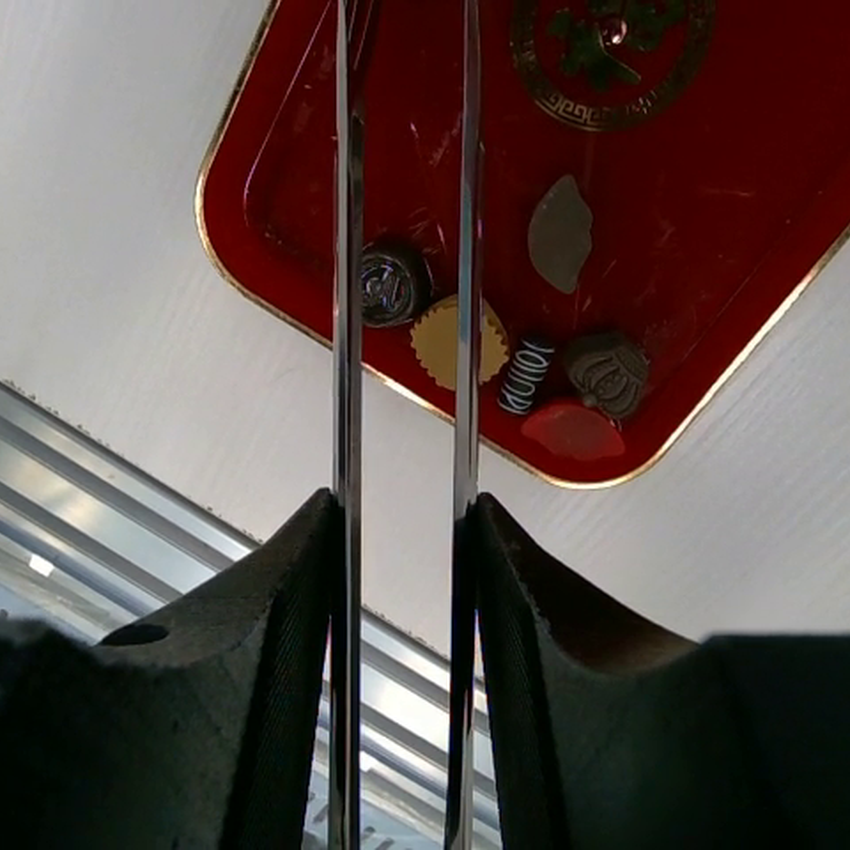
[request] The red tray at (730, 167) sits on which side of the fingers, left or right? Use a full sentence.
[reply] For alignment with the red tray at (730, 167), the direction of travel is right.
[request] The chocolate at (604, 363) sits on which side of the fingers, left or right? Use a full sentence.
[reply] For alignment with the chocolate at (604, 363), the direction of travel is right.
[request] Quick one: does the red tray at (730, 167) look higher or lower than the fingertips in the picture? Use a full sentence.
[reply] In the picture, the red tray at (730, 167) appears higher than the fingertips.
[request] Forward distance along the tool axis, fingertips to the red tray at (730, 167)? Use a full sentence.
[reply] The remaining forward travel before the fingers are even with the red tray at (730, 167) is 0.104 m.
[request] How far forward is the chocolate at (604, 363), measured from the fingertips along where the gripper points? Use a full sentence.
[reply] Along where the gripper points, the separation between its tips and the chocolate at (604, 363) is 0.068 m.
